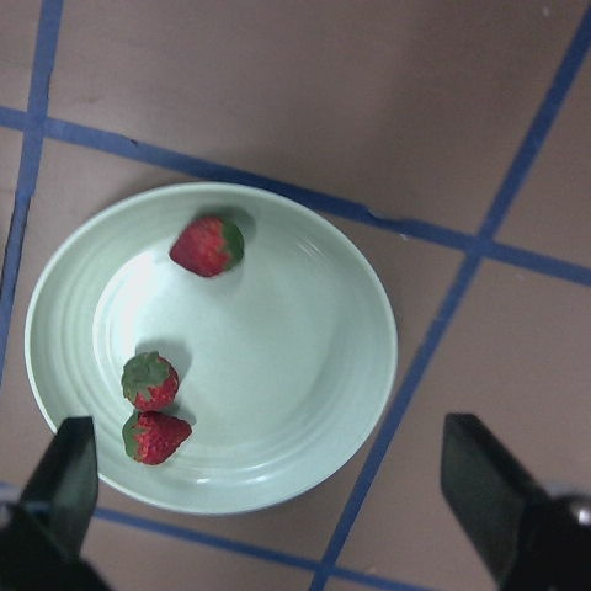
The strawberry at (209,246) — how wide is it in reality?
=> 3.1 cm
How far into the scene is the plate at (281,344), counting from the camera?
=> 32.0 cm
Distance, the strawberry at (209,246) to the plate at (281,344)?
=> 7.6 cm
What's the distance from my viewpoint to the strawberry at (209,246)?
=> 27.9 cm
